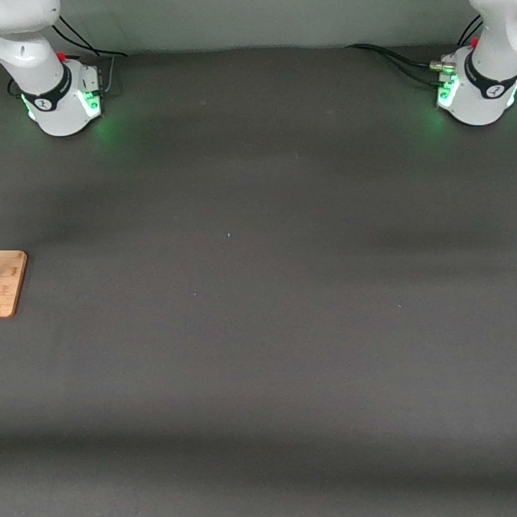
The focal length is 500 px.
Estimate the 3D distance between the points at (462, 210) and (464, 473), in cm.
56.5
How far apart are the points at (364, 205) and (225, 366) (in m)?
0.488
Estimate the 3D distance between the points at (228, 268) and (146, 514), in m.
0.523
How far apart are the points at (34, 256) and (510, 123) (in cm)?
117.9
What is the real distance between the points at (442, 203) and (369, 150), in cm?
21.4
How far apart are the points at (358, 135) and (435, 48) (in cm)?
34.5
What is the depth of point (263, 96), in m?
1.270
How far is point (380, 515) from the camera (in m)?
0.940
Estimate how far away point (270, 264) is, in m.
1.125
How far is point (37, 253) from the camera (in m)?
1.160
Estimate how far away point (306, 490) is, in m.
0.956
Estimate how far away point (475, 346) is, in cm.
103.7
